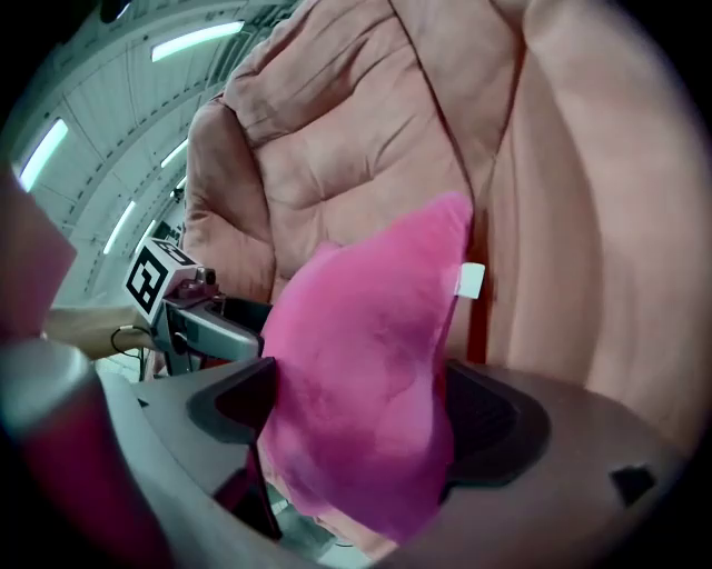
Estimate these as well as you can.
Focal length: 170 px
estimated depth of the spot at pixel (394, 128) = 16.4 cm
the spot at pixel (286, 192) depth = 27.7 cm
Distance (the spot at pixel (394, 128), the spot at pixel (293, 237)) = 23.9 cm
